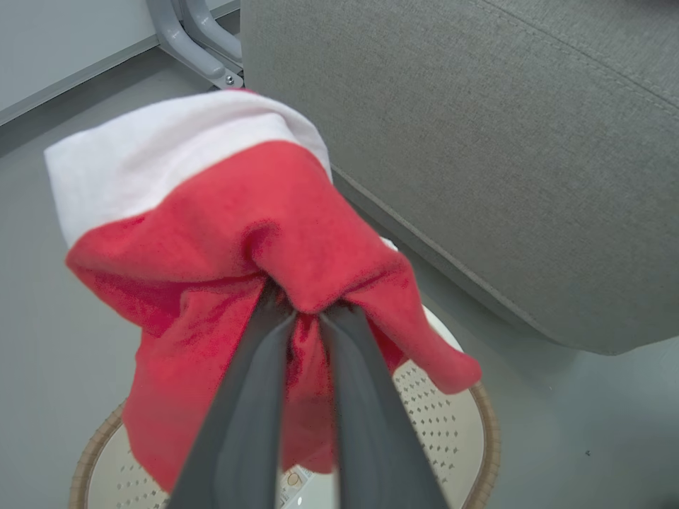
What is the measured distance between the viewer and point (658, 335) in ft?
1.007

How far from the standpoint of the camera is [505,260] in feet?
1.111

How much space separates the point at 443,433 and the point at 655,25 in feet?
1.125

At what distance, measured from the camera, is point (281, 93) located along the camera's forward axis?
40.3 cm

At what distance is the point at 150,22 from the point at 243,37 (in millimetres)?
299

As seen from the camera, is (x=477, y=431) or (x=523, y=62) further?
(x=477, y=431)

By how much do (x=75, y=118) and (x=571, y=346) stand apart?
80.3cm

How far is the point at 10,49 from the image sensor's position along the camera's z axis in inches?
16.18

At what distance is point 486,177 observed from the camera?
0.294 metres

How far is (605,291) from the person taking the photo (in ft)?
0.962

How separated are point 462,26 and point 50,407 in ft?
1.847

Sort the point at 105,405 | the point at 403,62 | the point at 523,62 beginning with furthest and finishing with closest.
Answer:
1. the point at 105,405
2. the point at 403,62
3. the point at 523,62

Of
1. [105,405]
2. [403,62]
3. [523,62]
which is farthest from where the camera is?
[105,405]

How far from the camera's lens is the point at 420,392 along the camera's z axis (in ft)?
1.161

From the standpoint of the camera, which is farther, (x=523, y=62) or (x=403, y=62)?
(x=403, y=62)

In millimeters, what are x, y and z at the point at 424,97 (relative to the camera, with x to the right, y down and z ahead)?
(69, -128, 288)

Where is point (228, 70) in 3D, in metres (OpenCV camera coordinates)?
(-0.192, -0.323, 0.576)

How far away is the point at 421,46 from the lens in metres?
0.269

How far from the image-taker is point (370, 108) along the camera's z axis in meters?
0.328

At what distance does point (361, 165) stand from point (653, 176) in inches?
9.34

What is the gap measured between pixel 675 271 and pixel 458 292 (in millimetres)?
264

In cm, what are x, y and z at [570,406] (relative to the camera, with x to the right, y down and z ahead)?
(28.2, 18.6, 45.5)

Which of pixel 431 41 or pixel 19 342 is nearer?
pixel 431 41
